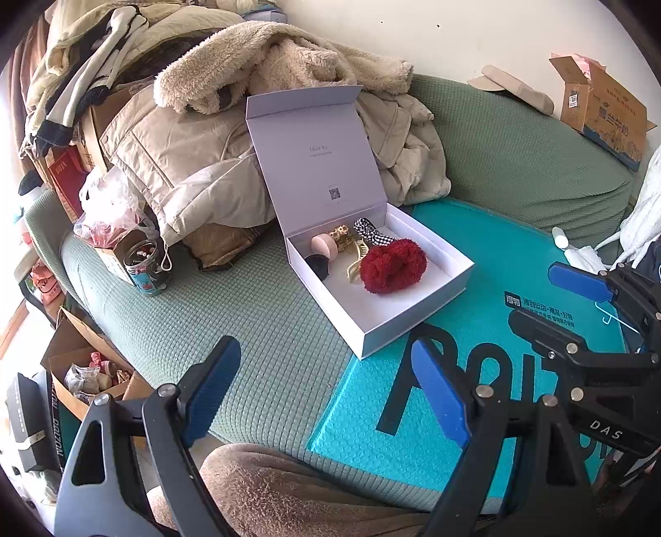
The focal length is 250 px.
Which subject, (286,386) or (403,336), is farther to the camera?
(403,336)

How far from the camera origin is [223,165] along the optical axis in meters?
0.435

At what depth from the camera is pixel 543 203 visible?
0.639 meters

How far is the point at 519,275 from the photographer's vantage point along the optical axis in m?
0.504

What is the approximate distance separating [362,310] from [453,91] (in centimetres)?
70.4

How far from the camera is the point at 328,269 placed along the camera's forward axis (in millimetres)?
522

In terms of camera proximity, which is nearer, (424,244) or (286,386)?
(286,386)

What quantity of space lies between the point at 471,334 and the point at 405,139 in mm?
553

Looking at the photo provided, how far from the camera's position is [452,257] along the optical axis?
468 millimetres

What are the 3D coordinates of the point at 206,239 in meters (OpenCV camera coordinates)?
(-0.271, -0.064, 0.524)

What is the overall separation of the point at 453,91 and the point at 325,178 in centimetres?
52.9

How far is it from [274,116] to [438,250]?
0.444m

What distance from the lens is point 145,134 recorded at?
391 mm

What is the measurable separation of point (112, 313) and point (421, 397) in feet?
2.197

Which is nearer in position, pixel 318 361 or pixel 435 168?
pixel 318 361

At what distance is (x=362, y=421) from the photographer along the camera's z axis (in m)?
0.304

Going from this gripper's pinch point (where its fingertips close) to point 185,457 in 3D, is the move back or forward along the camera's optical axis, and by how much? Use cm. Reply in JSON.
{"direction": "back", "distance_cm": 8.3}

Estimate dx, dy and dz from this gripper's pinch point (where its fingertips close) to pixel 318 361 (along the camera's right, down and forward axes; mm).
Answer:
(-15, 112, 253)

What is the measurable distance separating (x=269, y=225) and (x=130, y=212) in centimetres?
33.9

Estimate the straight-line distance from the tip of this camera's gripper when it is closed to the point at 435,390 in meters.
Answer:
0.062

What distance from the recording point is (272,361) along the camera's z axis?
1.253ft

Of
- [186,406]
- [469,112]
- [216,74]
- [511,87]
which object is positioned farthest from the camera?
[469,112]

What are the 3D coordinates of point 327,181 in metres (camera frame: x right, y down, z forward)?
(-0.002, -0.182, 0.517)

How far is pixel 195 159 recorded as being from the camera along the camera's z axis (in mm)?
436

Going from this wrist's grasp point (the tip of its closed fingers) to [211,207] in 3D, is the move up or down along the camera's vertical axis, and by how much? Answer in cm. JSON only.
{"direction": "up", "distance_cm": 14.3}

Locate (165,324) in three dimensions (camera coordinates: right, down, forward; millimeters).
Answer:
(-317, 111, 416)

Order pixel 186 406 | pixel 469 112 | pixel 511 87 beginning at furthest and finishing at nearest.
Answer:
1. pixel 469 112
2. pixel 511 87
3. pixel 186 406
